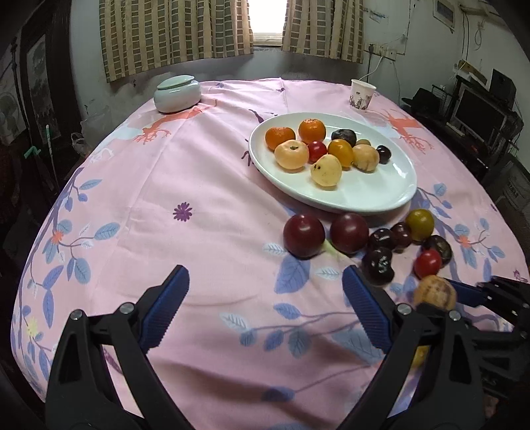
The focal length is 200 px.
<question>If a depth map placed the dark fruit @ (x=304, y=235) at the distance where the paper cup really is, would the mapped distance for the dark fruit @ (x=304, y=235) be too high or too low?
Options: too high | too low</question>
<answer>too high</answer>
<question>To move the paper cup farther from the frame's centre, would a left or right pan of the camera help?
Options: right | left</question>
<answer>left</answer>
